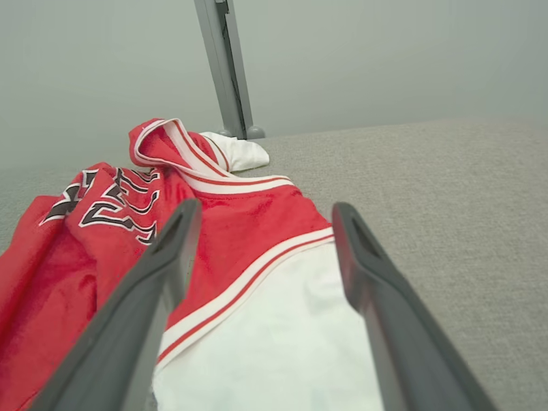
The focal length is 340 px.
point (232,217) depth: 0.263 meters
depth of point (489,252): 0.234 meters
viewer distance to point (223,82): 0.654 meters
